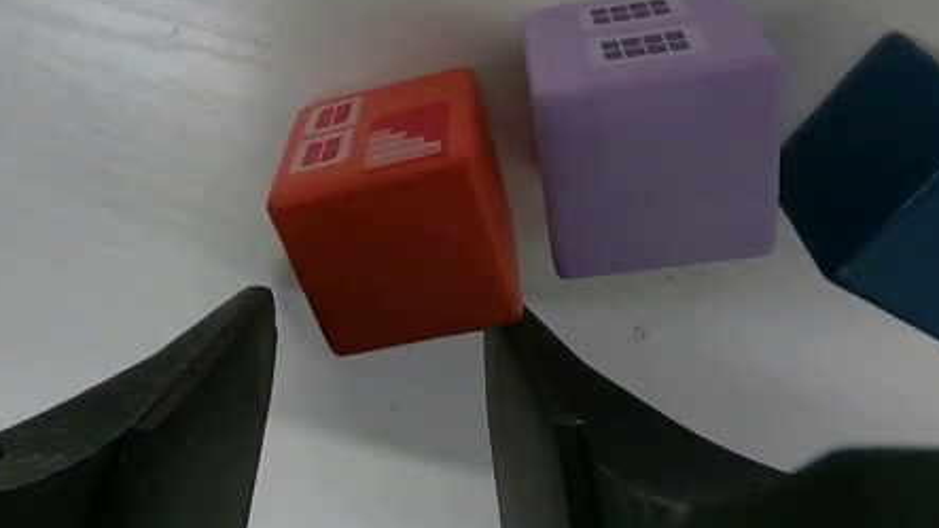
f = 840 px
Printing this photo line by line beginning at the top, would the red-orange painted wood cube seen at [391, 219] start printing earlier than the lilac wood cube seen at [649, 134]?
No

Tap the red-orange painted wood cube seen at [391, 219] on its left side, camera view. Does the red-orange painted wood cube seen at [391, 219] end up farther or closer, relative to the dark blue wood cube seen at [920, 198]?
Closer

To get the dark blue wood cube seen at [920, 198] sliding toward the red-orange painted wood cube seen at [391, 219], which side of it do I hit, right or left, camera view?
Right

